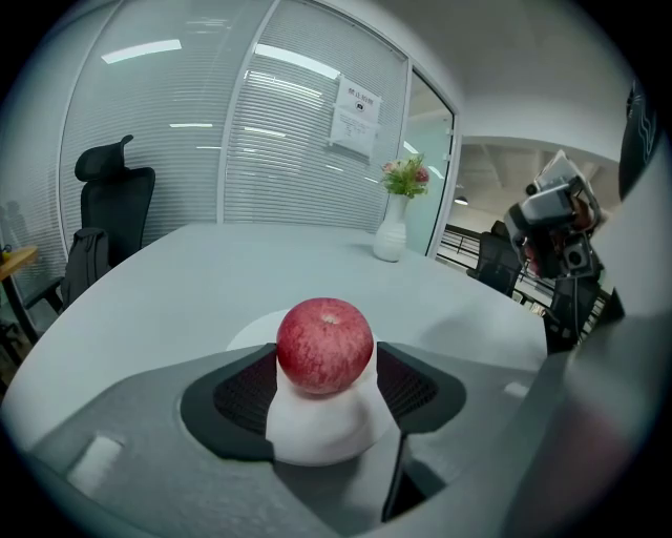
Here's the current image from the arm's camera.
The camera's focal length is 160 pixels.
[request] Tell me if the apple at (323, 344) is beyond 190 millimeters from the camera. Return JSON.
[reply] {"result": false}
[request] Check which of the plate at (249, 332) and the spot at pixel (235, 205) is farther from the camera. Return JSON.
[reply] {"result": "spot at pixel (235, 205)"}
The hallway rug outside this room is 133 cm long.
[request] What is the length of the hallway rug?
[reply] The hallway rug is 133 cm long.
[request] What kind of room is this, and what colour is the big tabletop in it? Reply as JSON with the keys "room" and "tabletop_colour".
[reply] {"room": "office", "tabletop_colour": "white"}
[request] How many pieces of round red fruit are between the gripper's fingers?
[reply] Just one.
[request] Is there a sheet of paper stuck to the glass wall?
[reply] Yes, there is.
[request] How far back from the lens is the spot at pixel (290, 336)? Measure in mm. Return JSON.
[reply] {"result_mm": 86}
[request] Along the viewing direction, how far away is the spot at pixel (190, 219)? Measure in mm. Return JSON.
[reply] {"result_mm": 602}
